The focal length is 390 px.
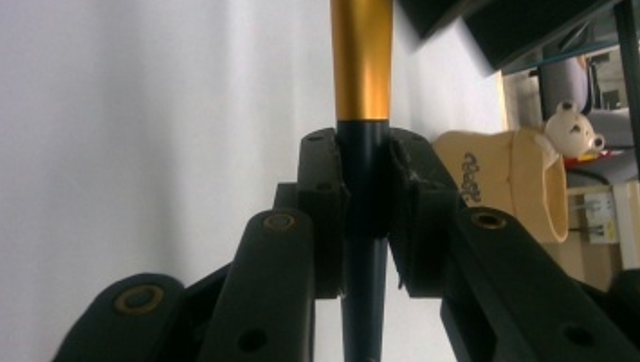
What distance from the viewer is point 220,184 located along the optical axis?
0.151 meters

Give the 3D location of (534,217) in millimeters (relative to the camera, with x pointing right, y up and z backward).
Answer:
(129, -22, -231)

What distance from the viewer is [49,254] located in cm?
10.8

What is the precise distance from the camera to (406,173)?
0.080m

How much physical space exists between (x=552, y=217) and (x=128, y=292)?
0.284 metres

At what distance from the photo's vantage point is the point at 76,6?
0.389 feet

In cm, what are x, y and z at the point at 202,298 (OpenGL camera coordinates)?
(-2.0, -2.0, -6.8)

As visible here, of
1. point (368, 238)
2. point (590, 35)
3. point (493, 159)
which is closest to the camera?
point (368, 238)

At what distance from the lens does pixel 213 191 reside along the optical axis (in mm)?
149

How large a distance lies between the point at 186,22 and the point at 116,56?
0.032 metres

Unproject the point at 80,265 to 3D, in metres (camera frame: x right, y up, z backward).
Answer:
(-0.068, -0.024, -0.113)

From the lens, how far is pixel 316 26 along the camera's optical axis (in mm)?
202

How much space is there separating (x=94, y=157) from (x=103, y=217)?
0.059ft

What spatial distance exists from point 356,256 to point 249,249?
33 millimetres

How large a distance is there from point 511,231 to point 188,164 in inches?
4.34

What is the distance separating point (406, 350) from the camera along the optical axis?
0.780 ft

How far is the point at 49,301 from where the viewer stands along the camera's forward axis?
10.7 centimetres

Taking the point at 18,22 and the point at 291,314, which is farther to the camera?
the point at 18,22

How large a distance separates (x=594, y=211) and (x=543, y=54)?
2.675 ft

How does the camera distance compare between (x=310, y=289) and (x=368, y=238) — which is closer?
(x=310, y=289)

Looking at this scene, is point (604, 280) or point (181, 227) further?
point (604, 280)

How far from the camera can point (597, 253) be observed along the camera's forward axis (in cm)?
130.6

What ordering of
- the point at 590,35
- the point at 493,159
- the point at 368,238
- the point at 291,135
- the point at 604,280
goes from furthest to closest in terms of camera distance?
the point at 590,35 > the point at 604,280 > the point at 493,159 > the point at 291,135 > the point at 368,238
